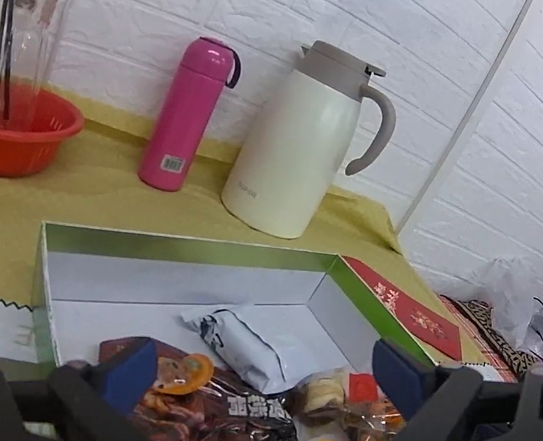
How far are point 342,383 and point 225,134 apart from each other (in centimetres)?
41.9

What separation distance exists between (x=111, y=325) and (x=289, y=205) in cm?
31.4

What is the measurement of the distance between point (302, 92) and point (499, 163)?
0.527m

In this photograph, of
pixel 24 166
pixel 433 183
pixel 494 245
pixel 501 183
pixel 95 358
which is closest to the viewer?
pixel 95 358

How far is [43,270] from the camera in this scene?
0.681ft

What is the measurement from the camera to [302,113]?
0.508m

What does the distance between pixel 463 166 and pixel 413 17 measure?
320 millimetres

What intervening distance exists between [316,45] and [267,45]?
82mm

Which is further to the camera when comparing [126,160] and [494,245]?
[494,245]

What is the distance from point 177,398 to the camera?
0.221 meters

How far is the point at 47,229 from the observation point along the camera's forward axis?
0.242 meters

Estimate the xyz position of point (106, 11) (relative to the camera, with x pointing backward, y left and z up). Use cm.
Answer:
(-46.1, 21.3, 27.4)

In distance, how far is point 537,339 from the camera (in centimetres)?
85.4

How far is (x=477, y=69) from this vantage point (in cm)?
65.7

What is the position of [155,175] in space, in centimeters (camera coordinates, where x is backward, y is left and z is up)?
(-51.7, 14.8, 5.9)

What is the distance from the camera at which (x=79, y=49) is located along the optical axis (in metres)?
0.476

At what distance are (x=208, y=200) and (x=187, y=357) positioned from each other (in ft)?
1.140

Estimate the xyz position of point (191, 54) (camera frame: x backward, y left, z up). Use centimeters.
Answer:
(-46.7, 9.7, 20.1)

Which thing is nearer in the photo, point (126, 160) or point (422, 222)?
point (126, 160)

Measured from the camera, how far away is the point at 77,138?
512 millimetres

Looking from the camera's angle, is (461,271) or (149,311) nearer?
(149,311)

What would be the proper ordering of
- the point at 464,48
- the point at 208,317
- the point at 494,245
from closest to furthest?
1. the point at 208,317
2. the point at 464,48
3. the point at 494,245

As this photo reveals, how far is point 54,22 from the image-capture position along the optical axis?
1.458 feet
